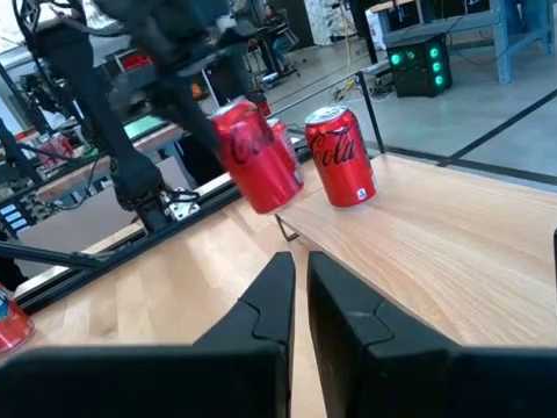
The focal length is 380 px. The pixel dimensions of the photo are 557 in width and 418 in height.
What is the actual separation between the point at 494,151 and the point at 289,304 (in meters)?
2.700

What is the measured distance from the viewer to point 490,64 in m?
3.783

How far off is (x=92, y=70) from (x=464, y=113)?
121.46 inches

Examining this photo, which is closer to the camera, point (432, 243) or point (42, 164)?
point (432, 243)

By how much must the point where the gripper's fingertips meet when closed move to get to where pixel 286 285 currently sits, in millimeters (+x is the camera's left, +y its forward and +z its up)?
(5, -29, 2)

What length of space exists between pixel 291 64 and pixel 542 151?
3.711 m

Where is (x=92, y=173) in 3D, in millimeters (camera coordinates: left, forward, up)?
(904, 1788, 171)

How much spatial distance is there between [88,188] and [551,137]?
2608mm

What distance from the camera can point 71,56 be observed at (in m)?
0.573

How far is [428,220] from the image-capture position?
1.345 ft

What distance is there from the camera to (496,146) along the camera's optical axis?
2415 millimetres

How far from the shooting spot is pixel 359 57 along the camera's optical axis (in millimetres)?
4901

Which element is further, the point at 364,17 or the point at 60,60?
the point at 364,17

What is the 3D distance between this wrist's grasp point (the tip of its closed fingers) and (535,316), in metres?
0.244

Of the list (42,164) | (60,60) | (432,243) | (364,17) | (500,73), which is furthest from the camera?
(364,17)

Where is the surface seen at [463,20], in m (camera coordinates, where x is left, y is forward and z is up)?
(-1.673, 3.426, 1.705)

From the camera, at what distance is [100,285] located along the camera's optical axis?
0.672 meters

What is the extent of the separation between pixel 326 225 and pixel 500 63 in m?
3.623

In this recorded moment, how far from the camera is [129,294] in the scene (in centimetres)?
60.1

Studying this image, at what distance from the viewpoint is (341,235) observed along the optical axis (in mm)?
444

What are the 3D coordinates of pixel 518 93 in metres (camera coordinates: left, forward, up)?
(-1.877, 2.986, 0.905)

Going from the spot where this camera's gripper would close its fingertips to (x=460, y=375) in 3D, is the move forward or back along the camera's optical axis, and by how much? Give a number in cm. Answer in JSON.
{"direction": "back", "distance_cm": 7.2}

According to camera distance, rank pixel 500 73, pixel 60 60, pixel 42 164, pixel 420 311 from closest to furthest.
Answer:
pixel 420 311, pixel 60 60, pixel 42 164, pixel 500 73

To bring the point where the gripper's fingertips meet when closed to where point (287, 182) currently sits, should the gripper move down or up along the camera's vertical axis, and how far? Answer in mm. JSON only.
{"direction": "up", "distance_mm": 47}

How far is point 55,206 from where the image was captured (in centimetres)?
183.1

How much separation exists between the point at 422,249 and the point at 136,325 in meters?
0.387

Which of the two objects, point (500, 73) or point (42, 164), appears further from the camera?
point (500, 73)
